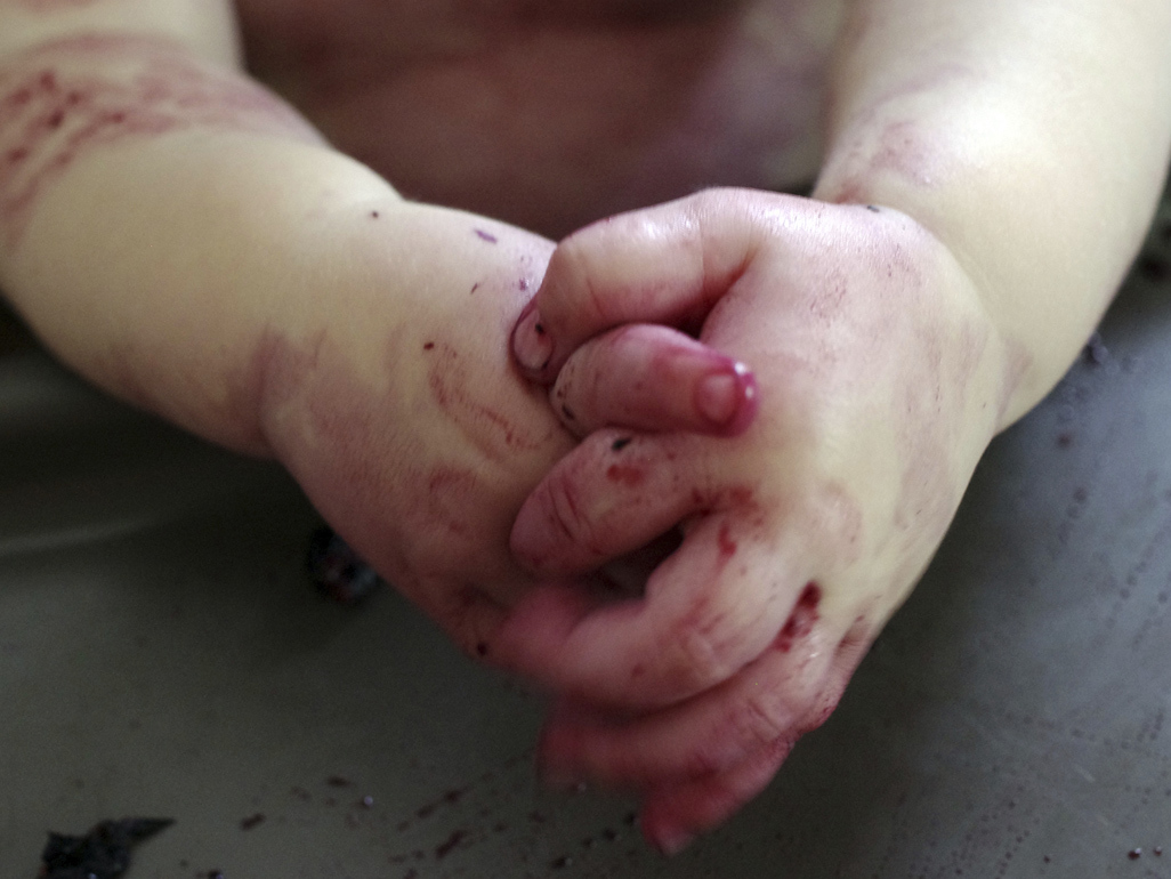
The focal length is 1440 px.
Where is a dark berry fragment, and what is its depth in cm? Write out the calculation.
Location: (339, 569)
Endpoints: (311, 537), (364, 597)
Size in pixels = sqrt((364 - 311)^2 + (597 - 537)^2) = 80 px
True size ≈ 1.0 cm
Distance from the camera = focal length * true size / size in pixels = 1440 * 1.0 / 80 = 18.0 cm
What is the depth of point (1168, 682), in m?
0.160
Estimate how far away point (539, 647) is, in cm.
12.2
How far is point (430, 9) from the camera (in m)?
0.182
